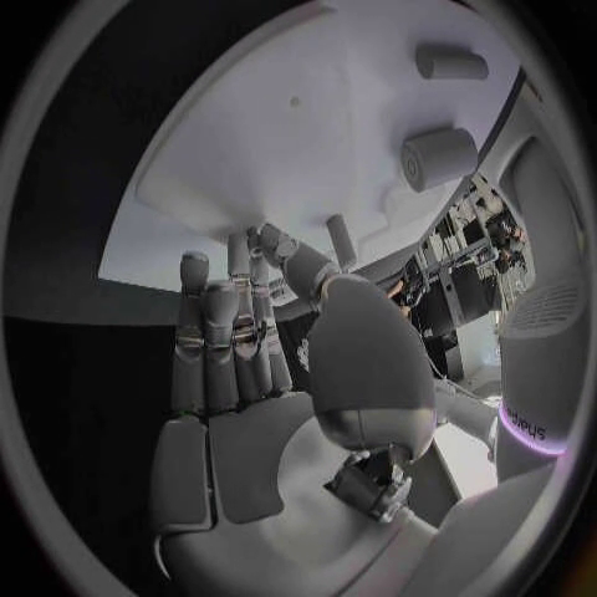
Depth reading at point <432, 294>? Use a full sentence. Point <432, 294> sits 97.2cm from the camera.
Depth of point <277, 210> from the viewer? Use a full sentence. The range from the camera to point <277, 210> is 11.8cm.
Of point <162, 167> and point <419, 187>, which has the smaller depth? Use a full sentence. In this photo, of point <162, 167> and point <419, 187>, the one closer to the camera is point <162, 167>.
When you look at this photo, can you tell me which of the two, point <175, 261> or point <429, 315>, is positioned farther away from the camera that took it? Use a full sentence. Looking at point <175, 261> and point <429, 315>, the one further back is point <429, 315>.
